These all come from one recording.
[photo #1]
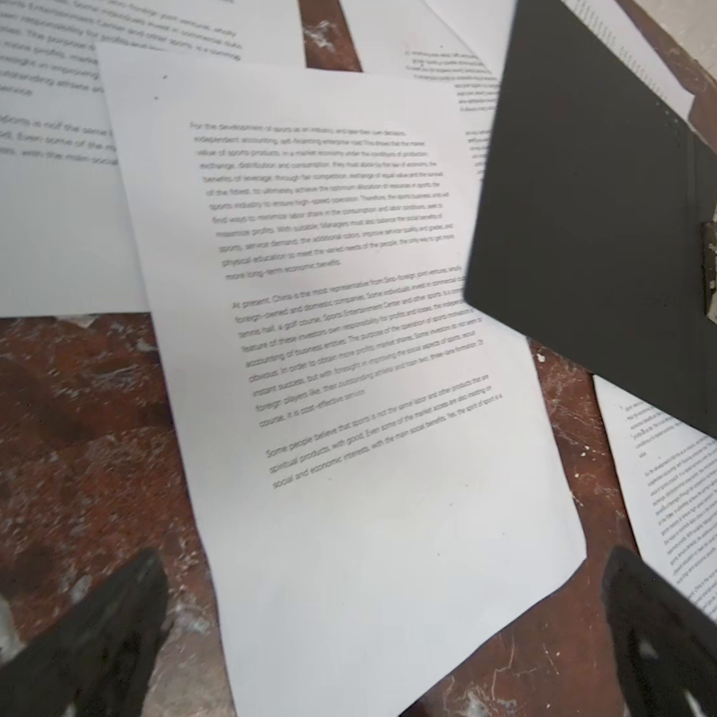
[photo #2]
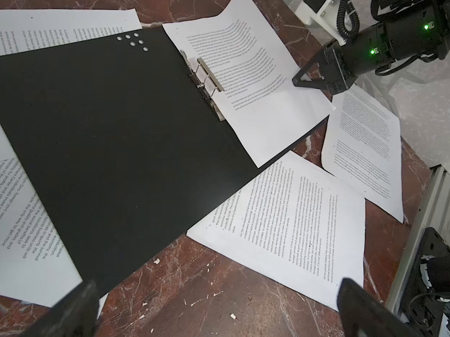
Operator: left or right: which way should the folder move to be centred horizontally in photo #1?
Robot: left
